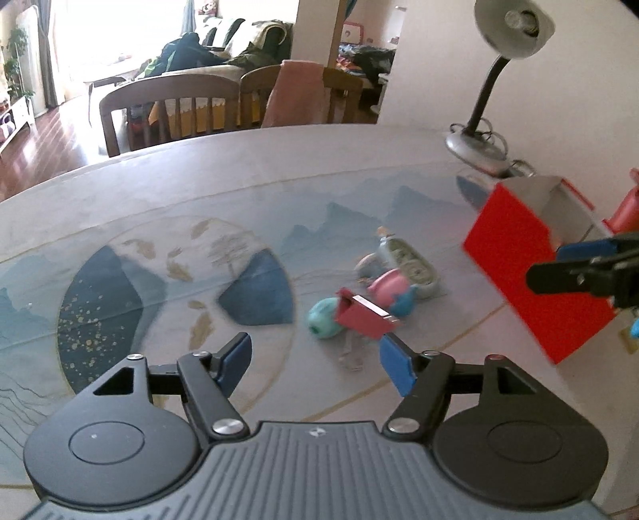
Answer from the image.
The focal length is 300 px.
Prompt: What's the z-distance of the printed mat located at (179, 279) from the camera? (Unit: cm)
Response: around 27.1 centimeters

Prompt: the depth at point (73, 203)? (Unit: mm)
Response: around 317 millimeters

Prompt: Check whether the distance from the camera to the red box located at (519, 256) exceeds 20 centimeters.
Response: yes

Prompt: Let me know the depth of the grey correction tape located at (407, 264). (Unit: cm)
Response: around 30.6 centimeters

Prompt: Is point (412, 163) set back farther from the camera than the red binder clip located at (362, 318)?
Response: yes

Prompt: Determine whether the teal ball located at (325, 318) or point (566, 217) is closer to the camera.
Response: the teal ball located at (325, 318)

